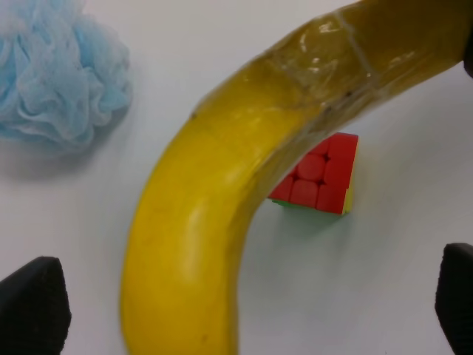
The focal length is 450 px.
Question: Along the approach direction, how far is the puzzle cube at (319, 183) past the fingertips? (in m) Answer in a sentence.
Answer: The approach depth from the fingertips to the puzzle cube at (319, 183) is about 0.18 metres.

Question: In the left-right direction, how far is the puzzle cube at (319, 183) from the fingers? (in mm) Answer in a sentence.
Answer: Laterally, the puzzle cube at (319, 183) lies away from the gripper tips by 54 millimetres right.

